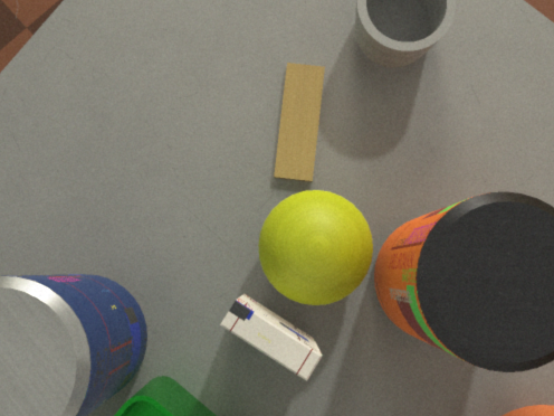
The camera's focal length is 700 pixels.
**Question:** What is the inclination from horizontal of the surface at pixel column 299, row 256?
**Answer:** about 22 deg

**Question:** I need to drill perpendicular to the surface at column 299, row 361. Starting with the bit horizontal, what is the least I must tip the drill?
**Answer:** about 90 deg

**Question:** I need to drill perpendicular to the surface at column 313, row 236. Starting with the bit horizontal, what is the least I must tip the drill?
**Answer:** about 81 deg

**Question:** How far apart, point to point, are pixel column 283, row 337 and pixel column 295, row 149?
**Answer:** about 119 mm

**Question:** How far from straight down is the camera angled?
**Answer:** about 5 deg

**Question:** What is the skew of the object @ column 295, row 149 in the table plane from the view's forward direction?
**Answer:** about 6 deg

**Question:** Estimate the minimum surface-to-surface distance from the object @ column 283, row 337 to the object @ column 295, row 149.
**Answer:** about 64 mm

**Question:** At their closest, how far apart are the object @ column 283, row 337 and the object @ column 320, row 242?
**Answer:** about 11 mm

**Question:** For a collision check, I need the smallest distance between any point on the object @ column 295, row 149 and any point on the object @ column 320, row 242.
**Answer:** about 15 mm

